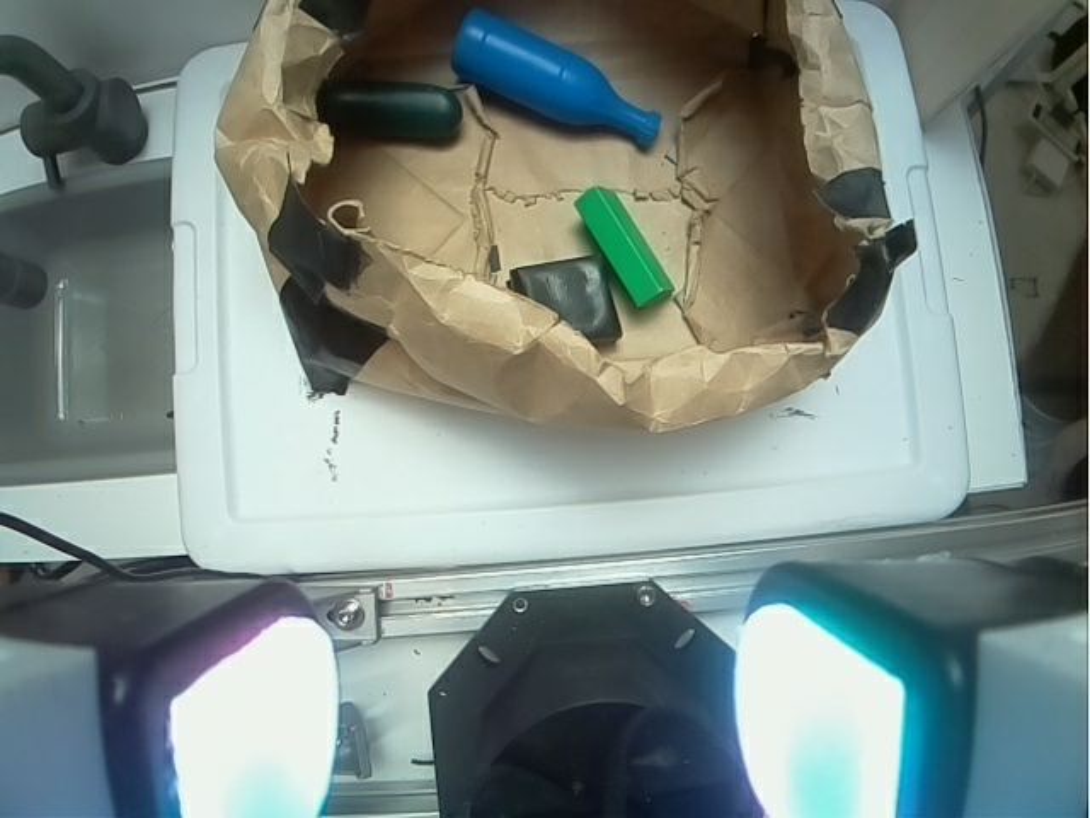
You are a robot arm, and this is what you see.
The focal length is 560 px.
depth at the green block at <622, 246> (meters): 0.268
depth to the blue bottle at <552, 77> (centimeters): 27.5
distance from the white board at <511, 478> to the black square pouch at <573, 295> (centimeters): 9.6
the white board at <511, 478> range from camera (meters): 0.288
